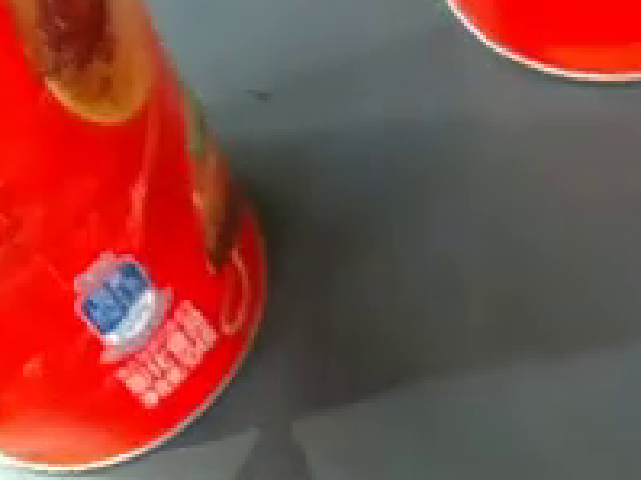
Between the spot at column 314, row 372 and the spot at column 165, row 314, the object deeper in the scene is the spot at column 314, row 372.
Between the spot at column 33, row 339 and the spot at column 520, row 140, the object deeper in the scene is the spot at column 520, row 140.
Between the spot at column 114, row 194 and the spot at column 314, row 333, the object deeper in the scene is the spot at column 314, row 333.
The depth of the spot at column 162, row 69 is 14.6 cm.
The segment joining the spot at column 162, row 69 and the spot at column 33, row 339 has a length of 4.1 cm.
